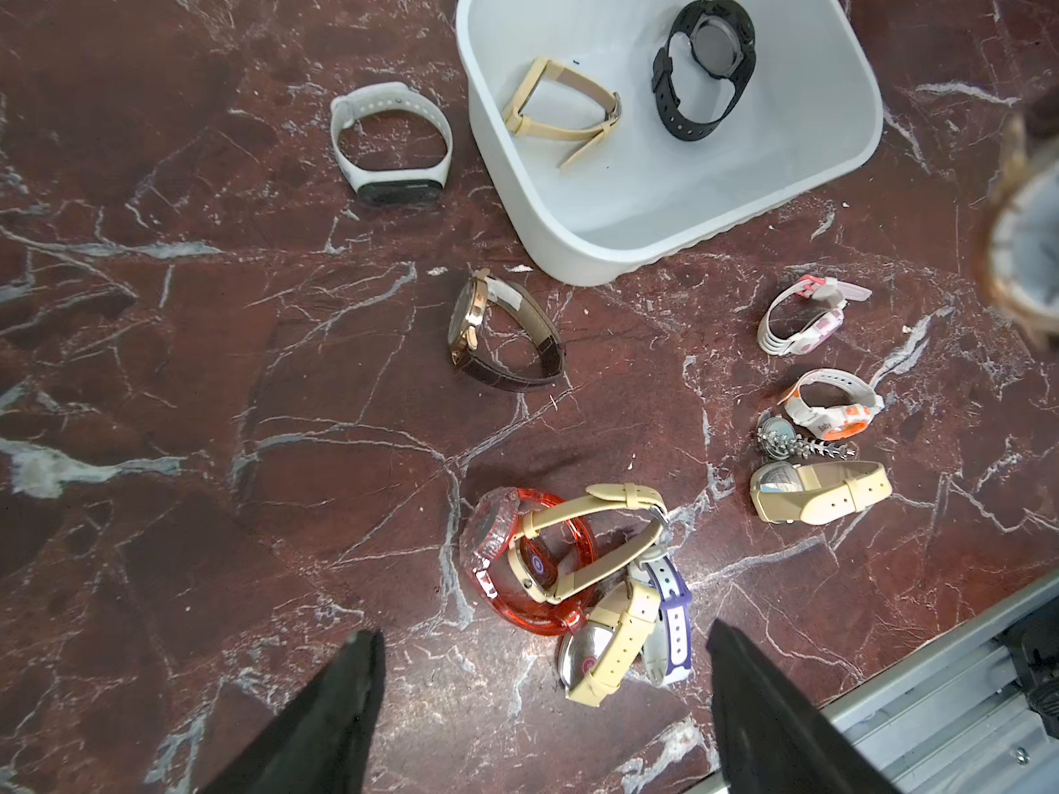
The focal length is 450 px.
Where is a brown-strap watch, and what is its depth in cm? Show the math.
Pixel: (487, 290)
Endpoints: (485, 383), (530, 295)
Size in the image = sqrt((530 - 485)**2 + (383 - 295)**2) = 99 px
Real size ~ 5.5 cm
Depth = focal length * real size / size in the image = 450 * 5.5 / 99 = 25.0 cm
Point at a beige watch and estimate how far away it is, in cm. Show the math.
Pixel: (606, 497)
Endpoints: (514, 574), (660, 496)
Size in the image = sqrt((660 - 514)**2 + (574 - 496)**2) = 166 px
Real size ~ 7.9 cm
Depth = focal length * real size / size in the image = 450 * 7.9 / 166 = 21.4 cm
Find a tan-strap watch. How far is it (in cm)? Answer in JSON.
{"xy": [549, 70], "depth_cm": 28.3}
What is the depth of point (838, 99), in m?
0.29
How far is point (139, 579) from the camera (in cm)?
20.5
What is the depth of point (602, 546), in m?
0.26
